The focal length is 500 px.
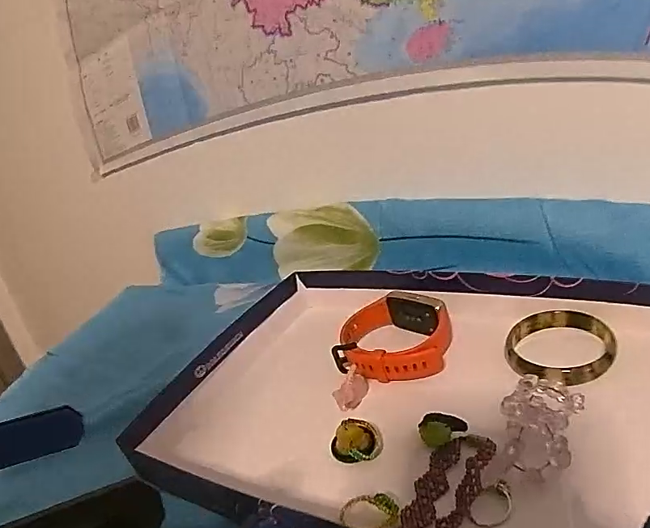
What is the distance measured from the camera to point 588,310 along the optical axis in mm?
256

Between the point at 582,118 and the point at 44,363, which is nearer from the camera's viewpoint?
the point at 582,118

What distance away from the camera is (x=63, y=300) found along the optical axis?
0.957 meters

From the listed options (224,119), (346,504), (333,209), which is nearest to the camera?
(346,504)

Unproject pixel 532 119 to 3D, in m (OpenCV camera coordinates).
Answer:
(0.144, -0.114, 0.336)

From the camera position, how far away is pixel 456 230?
15.04 inches

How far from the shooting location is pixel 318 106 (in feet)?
1.427

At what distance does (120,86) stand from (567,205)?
1.754 feet

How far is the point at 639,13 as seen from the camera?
10.14 inches

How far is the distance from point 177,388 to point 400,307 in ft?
0.478

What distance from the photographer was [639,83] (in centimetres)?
27.9

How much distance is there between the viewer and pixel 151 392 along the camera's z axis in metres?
0.339

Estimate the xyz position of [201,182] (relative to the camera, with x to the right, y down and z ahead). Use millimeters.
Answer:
(-144, -98, 559)

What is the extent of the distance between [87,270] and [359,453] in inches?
29.85

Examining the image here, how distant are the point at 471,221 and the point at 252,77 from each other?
255 mm

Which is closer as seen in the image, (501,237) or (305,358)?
(305,358)

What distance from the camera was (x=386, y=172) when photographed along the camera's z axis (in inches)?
16.68

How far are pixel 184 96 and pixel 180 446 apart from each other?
392mm

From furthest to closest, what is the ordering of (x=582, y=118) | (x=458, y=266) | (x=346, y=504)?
(x=458, y=266), (x=582, y=118), (x=346, y=504)

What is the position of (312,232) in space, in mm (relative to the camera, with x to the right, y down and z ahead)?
(-12, -30, 469)

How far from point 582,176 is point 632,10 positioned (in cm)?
13.4

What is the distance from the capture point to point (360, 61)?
0.393 meters

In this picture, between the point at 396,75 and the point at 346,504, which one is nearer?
the point at 346,504
